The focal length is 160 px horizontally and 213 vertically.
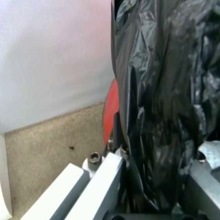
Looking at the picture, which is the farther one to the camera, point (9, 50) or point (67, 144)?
point (67, 144)

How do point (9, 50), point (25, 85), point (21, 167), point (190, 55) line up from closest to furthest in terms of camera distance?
point (190, 55), point (9, 50), point (25, 85), point (21, 167)

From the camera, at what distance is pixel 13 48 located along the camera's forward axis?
0.252 m

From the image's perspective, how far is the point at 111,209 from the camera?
77 millimetres

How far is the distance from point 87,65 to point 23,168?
0.757 ft

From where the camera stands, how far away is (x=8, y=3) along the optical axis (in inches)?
8.27

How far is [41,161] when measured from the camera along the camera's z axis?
0.390 meters

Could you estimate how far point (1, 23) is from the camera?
0.222 metres

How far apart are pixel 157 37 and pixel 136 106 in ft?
0.084

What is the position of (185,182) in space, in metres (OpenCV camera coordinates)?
(0.036, 0.026, 0.075)

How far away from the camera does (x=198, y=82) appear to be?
6.0cm

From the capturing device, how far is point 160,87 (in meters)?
0.069

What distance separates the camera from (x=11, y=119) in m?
0.367

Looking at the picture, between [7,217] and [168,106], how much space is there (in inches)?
15.02

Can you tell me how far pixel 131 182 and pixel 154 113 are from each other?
0.031m

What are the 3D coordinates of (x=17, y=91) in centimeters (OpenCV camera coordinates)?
(-17.4, -2.6, 31.3)

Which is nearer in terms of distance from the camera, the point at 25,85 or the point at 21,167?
the point at 25,85
